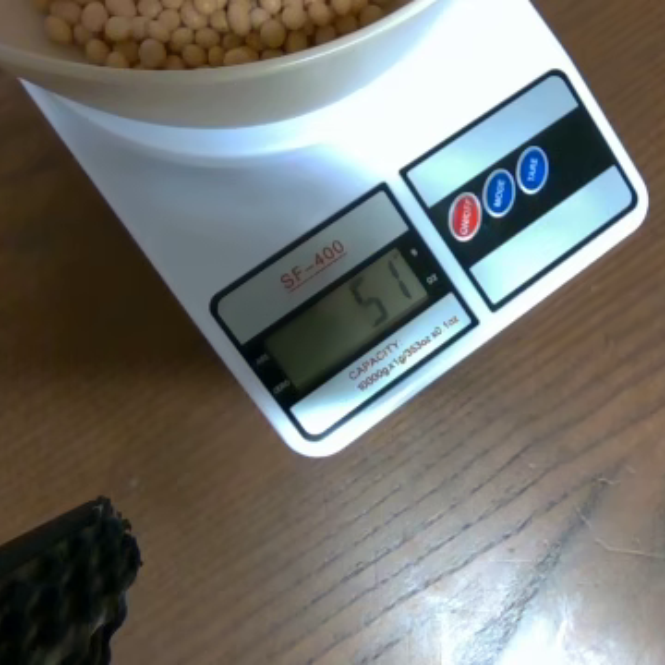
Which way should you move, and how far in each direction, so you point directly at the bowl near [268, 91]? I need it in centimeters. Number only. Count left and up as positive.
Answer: +2.9, +6.3
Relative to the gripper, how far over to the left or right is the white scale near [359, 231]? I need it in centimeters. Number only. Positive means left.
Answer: +1.8
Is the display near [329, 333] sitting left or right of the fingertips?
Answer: left
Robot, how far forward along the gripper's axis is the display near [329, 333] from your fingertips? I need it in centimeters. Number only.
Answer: 10.0
